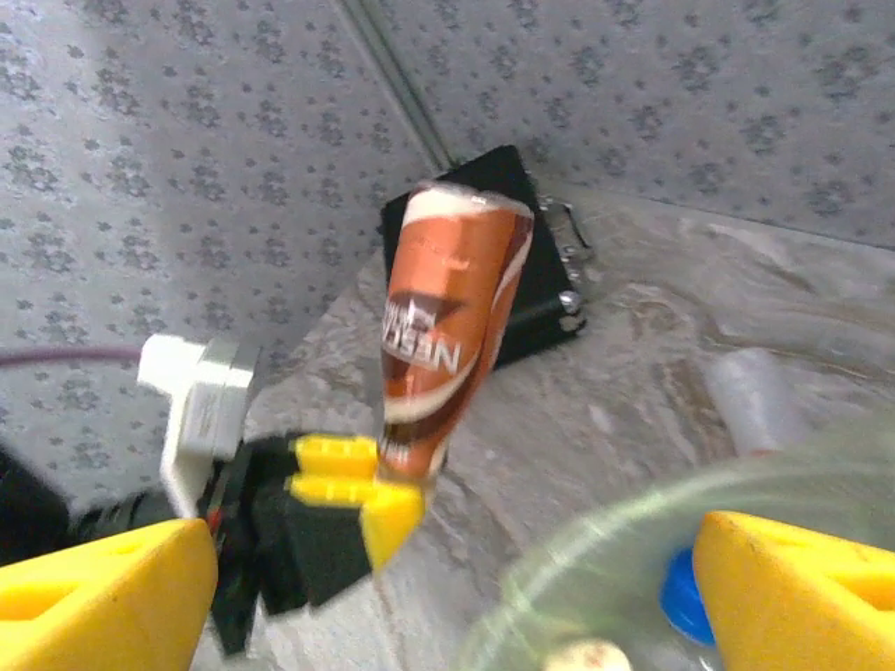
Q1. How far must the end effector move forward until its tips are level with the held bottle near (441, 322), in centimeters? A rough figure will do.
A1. It's 15 cm.

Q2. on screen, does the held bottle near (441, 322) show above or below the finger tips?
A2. In the picture, the held bottle near (441, 322) is above the finger tips.

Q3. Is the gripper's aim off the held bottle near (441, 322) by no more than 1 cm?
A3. nope

